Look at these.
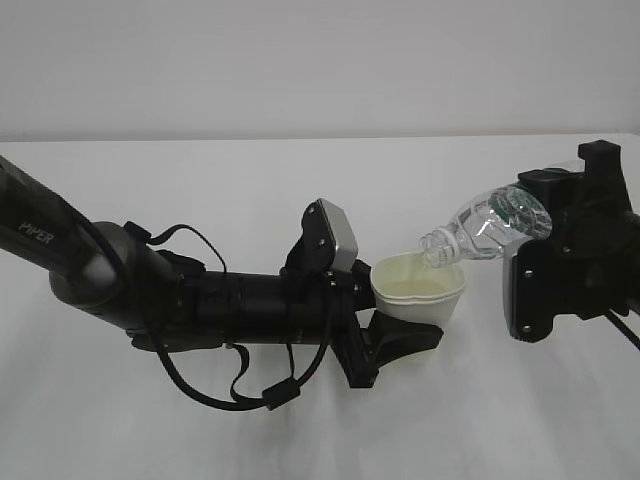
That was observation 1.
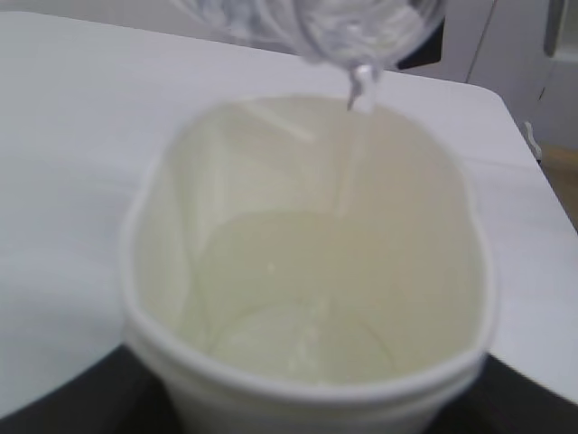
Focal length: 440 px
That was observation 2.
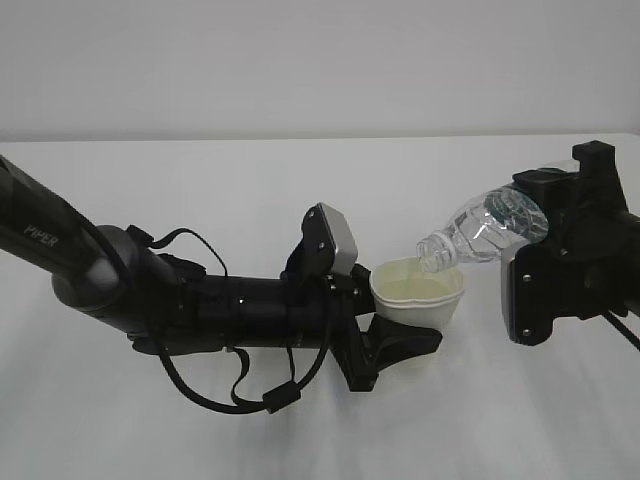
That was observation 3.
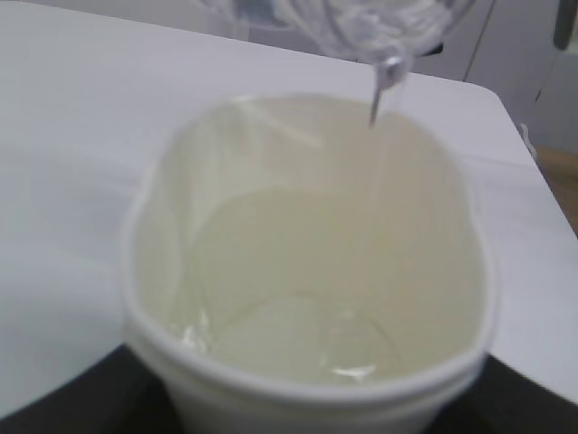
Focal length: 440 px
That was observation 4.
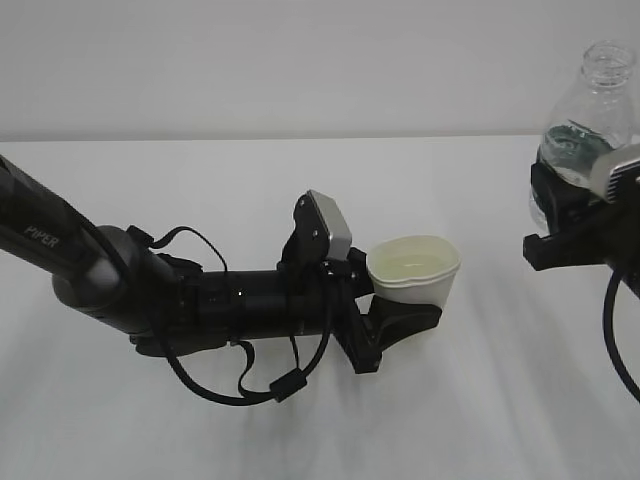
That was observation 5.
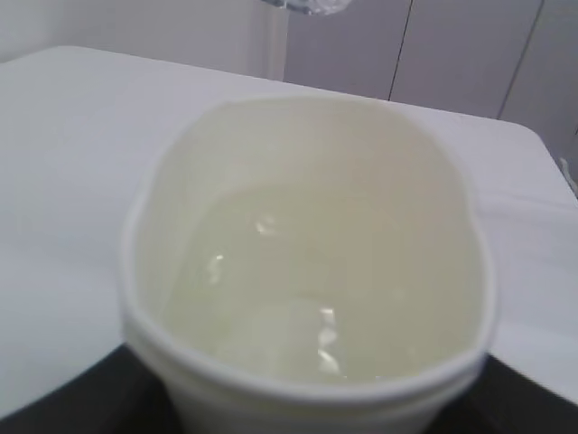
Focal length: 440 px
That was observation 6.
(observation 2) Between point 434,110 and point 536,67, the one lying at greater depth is point 536,67.
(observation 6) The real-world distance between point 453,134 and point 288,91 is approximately 18.0 cm.
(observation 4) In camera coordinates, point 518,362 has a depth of 19.3 cm.
